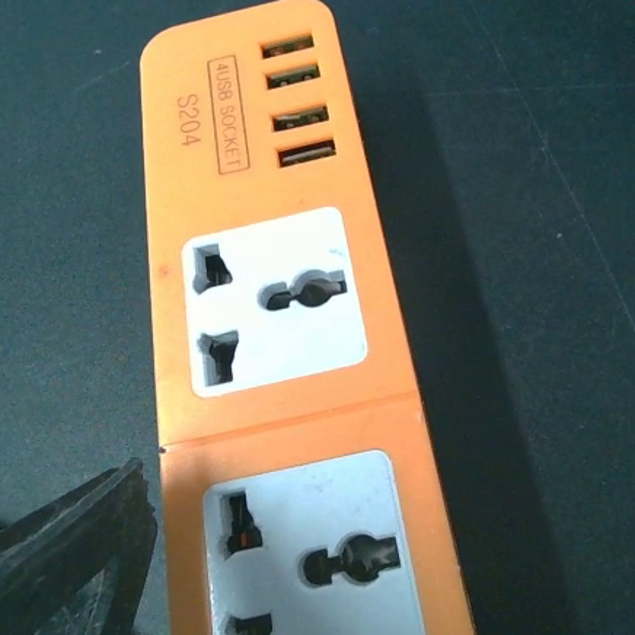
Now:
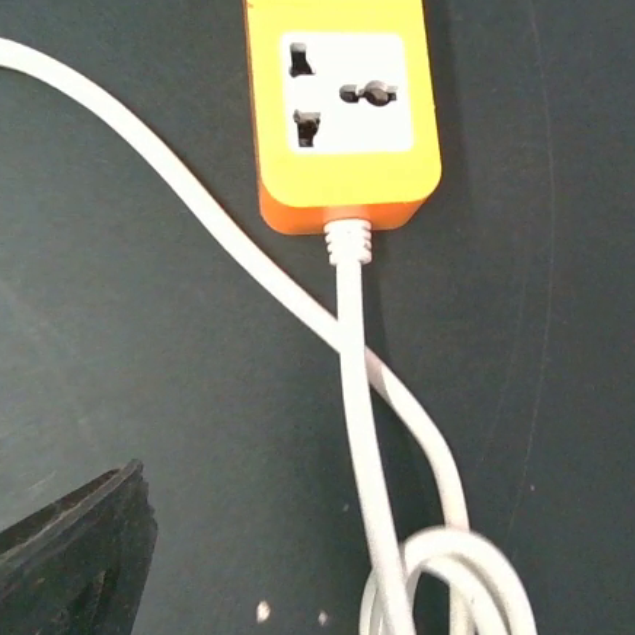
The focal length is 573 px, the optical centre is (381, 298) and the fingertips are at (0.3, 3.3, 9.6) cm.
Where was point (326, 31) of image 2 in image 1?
[272, 467]
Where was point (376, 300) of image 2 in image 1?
out of view
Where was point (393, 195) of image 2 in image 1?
out of view
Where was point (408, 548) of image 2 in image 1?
out of view
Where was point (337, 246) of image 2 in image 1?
out of view
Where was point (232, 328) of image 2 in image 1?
out of view
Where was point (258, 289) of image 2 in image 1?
out of view
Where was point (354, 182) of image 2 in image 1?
out of view
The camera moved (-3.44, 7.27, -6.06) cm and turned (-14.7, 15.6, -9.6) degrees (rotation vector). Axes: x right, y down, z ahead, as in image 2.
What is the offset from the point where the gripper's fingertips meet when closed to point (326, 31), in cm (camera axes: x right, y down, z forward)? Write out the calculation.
In image 1: (272, 467)
Lens distortion: small
Without the rotation = (272, 467) rotated by (14.7, -15.6, 9.6) degrees = (88, 289)
Shift in y = 289 - 31 = 258 px
Pixels from centre = 289 - 298 = -9 px
Depth = (focal length * move down - pixels from centre * move ahead) / shift = (573 * 7.27 - (-9) * (-6.06)) / 258 = (4165.71 - 54.54) / 258 = 4111.17 / 258 = 15.9 cm
Right of the camera = (x - centre x) * depth / focal length = (326 - 381) * 15.9 / 573 = -1.5 cm
Down from the camera = (y - centre y) * depth / focal length = (31 - 298) * 15.9 / 573 = -7.4 cm
Offset = (right, down, depth) - fingertips = (-1.5, -7.4, 15.9) - (0.3, 3.3, 9.6) = (-1.8, -10.7, 6.3) cm
Is that point where the fingertips would close? no
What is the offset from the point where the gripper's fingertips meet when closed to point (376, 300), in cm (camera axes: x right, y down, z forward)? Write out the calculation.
In image 1: out of view, so can't triangulate
Depth ~ 18.2 cm
Right of the camera = (x - centre x) * depth / focal length = (376 - 381) * 18.2 / 573 = -0.2 cm
Down from the camera = (y - centre y) * depth / focal length = (300 - 298) * 18.2 / 573 = 0.1 cm
Offset = (right, down, depth) - fingertips = (-0.2, 0.1, 18.2) - (0.3, 3.3, 9.6) = (-0.5, -3.2, 8.6) cm
Is that point where the fingertips would close? no
